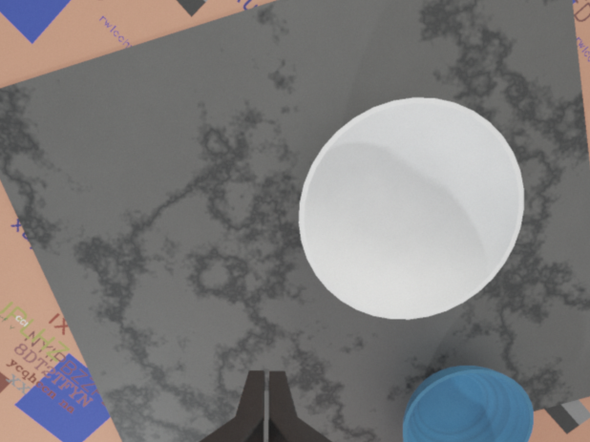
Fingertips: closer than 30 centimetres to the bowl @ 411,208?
Yes

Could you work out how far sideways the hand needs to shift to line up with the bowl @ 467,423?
Right 16.2 centimetres

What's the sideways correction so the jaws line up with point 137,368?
Left 10.3 centimetres

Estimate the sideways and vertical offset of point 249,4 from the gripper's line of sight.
Left 1.2 centimetres and up 14.8 centimetres

